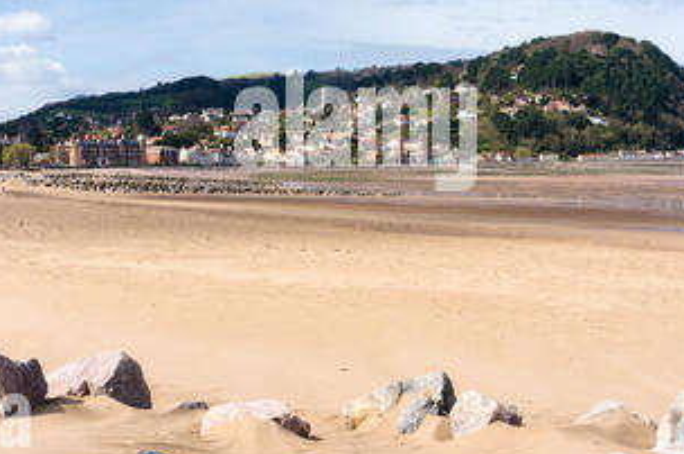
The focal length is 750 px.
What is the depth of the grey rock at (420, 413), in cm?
571.9
